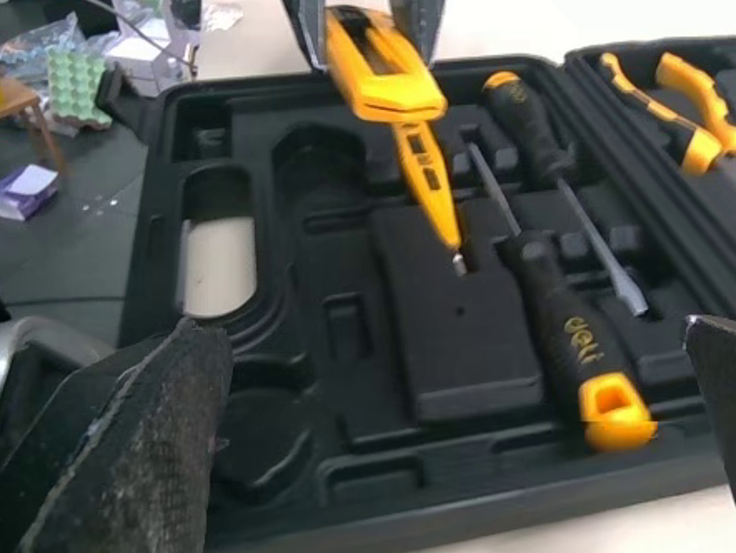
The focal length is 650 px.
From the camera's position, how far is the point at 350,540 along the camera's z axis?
0.505 feet

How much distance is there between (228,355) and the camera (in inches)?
4.20

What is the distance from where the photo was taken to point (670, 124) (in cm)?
27.4

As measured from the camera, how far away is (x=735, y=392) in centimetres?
8.2

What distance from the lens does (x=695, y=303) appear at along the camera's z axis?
20.7cm

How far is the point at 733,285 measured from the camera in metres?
0.205

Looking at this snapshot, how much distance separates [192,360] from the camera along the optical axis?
0.284 ft

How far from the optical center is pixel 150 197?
24.9 centimetres

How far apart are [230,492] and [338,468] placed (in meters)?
0.029

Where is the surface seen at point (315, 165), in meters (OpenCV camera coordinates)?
(-0.022, -0.048, 0.287)

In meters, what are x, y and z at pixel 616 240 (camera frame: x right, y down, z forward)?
(0.092, -0.013, 0.236)

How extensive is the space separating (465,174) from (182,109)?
13.4 cm

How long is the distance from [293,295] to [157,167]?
8.7cm

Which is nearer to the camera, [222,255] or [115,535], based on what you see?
[115,535]

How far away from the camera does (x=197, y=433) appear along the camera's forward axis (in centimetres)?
8.6

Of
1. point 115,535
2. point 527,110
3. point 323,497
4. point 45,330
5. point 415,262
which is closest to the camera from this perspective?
point 115,535

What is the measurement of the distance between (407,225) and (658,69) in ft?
0.604

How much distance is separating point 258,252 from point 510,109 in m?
0.138

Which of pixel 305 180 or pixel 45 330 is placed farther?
pixel 45 330

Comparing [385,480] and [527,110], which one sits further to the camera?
[527,110]

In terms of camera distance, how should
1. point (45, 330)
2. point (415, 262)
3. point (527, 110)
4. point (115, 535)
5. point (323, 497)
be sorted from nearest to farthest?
point (115, 535), point (323, 497), point (415, 262), point (527, 110), point (45, 330)

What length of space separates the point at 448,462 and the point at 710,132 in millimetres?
197

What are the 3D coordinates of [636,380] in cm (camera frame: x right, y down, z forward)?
(7.9, 3.1, 18.7)
